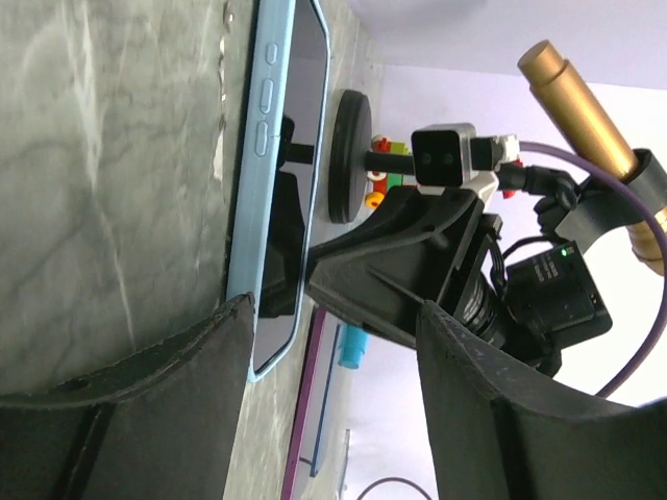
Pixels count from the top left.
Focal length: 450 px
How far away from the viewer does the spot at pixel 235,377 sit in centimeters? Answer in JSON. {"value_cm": 12.3}
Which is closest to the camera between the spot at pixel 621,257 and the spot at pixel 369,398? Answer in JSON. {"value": "spot at pixel 621,257"}
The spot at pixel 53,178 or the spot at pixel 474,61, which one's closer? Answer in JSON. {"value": "spot at pixel 53,178"}
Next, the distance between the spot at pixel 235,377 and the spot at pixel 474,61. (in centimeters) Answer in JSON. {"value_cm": 63.8}
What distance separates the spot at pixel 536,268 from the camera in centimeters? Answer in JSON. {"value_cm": 31.4}
